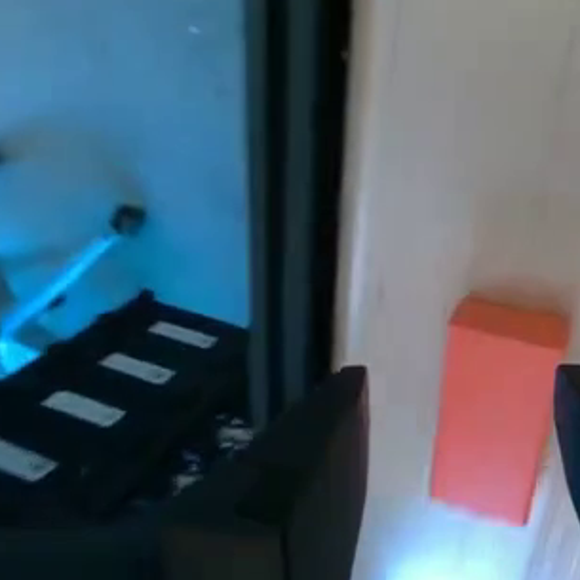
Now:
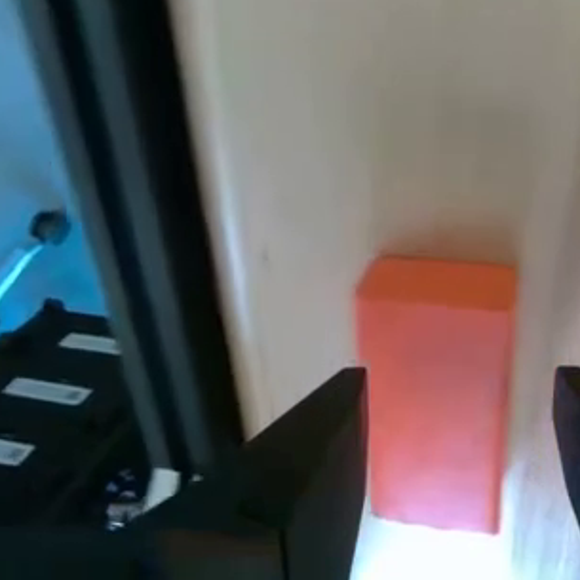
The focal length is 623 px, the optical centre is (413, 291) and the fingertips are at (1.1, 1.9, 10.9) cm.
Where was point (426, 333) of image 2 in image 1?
[499, 356]
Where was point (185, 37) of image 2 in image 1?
[352, 126]
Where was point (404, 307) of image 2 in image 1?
[483, 336]
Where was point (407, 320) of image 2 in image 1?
[485, 347]
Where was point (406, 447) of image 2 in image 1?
[466, 447]
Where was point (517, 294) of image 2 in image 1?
[569, 338]
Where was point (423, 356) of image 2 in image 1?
[494, 372]
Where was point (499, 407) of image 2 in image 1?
[544, 420]
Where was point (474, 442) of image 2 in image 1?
[522, 446]
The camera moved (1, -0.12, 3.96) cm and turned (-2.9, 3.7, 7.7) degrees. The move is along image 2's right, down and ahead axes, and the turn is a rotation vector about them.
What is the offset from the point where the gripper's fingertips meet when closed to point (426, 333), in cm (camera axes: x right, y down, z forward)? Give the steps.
Same point in image 1: (499, 356)
Lens distortion: small
With the camera's turn undone = (499, 356) rotated by (2.9, -3.7, -7.7) degrees = (464, 315)
Parallax in x = 464 − 426 = 38 px
Pixels from centre = 464 − 413 = 51 px
Depth = (focal length × move right − pixels from centre × move ahead) ÷ parallax = (623 × 1 − 51 × 3.96) ÷ 38 = (623 − 201.96) ÷ 38 = 421.04 ÷ 38 = 11.1 cm
Right of the camera = (x − centre x) × depth ÷ focal length = (426 − 413) × 11.1 ÷ 623 = 0.2 cm
Down from the camera = (y − centre y) × depth ÷ focal length = (333 − 291) × 11.1 ÷ 623 = 0.7 cm
From the fingertips = (right, down, depth) − fingertips = (0.2, 0.7, 11.1) − (1.1, 1.9, 10.9) = (-0.9, -1.2, 0.2) cm
Between the fingers? maybe
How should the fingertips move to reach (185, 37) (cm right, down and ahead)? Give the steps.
Same point in image 1: (352, 126)
Lens distortion: small
With the camera's turn undone = (352, 126) rotated by (2.9, -3.7, -7.7) degrees = (286, 103)
Parallax in x = 286 − 185 = 101 px
Pixels from centre = 286 − 413 = -127 px
Depth = (focal length × move right − pixels from centre × move ahead) ÷ parallax = (623 × 1 − (-127) × 3.96) ÷ 101 = (623 − (-502.92)) ÷ 101 = 1125.92 ÷ 101 = 11.1 cm
Right of the camera = (x − centre x) × depth ÷ focal length = (185 − 413) × 11.1 ÷ 623 = -4.1 cm
Down from the camera = (y − centre y) × depth ÷ focal length = (37 − 291) × 11.1 ÷ 623 = -4.5 cm
From the fingertips = (right, down, depth) − fingertips = (-4.1, -4.5, 11.1) − (1.1, 1.9, 10.9) = (-5.2, -6.4, 0.2) cm
Between the fingers? no
